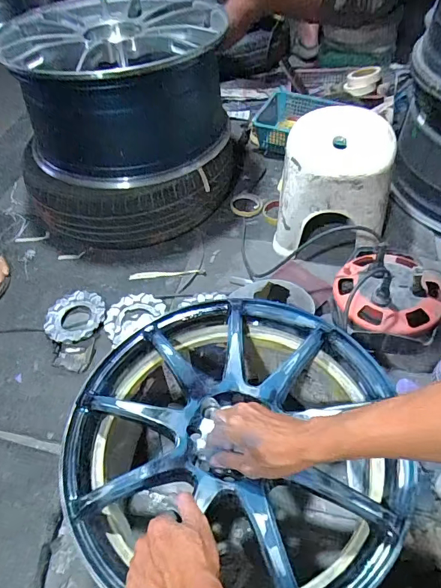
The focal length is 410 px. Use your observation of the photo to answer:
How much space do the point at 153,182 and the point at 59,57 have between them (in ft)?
0.950

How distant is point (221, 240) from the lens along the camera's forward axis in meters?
1.024

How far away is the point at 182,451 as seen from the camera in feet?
1.701

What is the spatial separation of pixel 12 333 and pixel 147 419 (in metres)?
0.495

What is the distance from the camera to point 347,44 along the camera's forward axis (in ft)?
4.274

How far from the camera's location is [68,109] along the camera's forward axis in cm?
81.8

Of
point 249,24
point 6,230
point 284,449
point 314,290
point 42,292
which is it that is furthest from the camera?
point 249,24

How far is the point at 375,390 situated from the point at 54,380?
1.949 feet

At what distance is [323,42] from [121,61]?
2.441 feet

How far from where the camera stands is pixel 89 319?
900 mm

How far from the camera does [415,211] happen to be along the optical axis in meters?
1.030

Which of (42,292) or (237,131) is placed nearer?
(42,292)

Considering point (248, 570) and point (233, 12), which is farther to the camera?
point (233, 12)

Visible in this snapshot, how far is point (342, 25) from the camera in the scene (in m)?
1.251

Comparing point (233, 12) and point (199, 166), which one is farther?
point (233, 12)

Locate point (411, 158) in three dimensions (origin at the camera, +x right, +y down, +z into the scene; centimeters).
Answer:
(44.8, -31.6, 99.3)

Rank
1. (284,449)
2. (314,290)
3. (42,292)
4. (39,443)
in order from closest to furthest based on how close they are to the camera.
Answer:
(284,449) → (39,443) → (314,290) → (42,292)

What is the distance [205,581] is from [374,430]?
0.684 feet

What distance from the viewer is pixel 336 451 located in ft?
1.363

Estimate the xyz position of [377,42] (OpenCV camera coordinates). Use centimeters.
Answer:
(48.3, -77.3, 132.0)

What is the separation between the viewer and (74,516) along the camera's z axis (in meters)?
0.460

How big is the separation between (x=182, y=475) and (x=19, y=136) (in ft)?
4.436

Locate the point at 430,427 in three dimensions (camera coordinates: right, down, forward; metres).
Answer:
(0.185, 0.118, 0.361)
